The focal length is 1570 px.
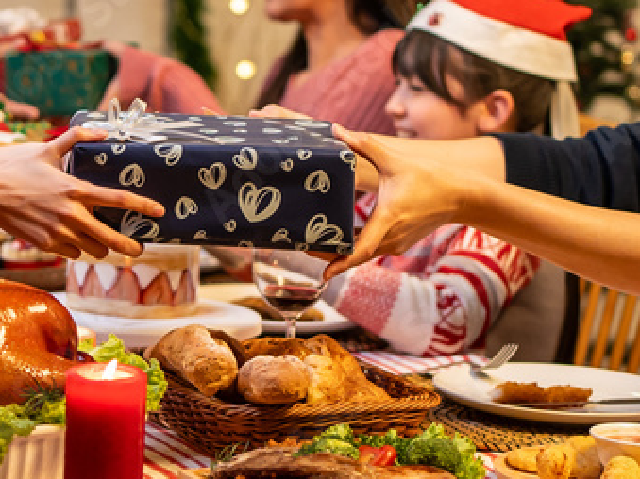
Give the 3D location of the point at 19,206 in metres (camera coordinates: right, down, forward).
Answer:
(-0.33, -0.04, 1.69)

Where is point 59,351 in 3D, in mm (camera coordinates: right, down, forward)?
(-259, 112, 1550)

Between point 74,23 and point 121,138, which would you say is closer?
point 121,138

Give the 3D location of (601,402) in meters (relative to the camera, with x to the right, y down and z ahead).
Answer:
(0.31, 0.18, 1.79)

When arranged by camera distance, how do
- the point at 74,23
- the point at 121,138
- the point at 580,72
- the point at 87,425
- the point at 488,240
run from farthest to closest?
the point at 580,72, the point at 74,23, the point at 488,240, the point at 121,138, the point at 87,425

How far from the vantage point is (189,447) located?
64.5 inches

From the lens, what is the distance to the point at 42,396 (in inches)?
57.1

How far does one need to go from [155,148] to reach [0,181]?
0.22 m

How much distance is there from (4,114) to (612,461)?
1.83 metres

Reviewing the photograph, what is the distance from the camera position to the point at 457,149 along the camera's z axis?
2257mm

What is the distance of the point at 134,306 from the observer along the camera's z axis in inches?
82.0

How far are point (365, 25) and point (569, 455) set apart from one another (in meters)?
2.17

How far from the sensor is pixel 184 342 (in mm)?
1628

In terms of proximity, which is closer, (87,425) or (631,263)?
(87,425)

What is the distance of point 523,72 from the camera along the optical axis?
2782 mm

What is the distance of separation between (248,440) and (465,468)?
22cm

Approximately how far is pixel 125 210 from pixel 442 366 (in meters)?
0.63

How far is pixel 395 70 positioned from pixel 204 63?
2.64m

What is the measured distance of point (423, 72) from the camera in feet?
9.26

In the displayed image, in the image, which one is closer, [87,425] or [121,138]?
[87,425]

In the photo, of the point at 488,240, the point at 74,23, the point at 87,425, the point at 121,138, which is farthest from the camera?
the point at 74,23

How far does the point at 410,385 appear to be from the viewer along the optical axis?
65.2 inches

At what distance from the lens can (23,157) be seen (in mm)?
1735
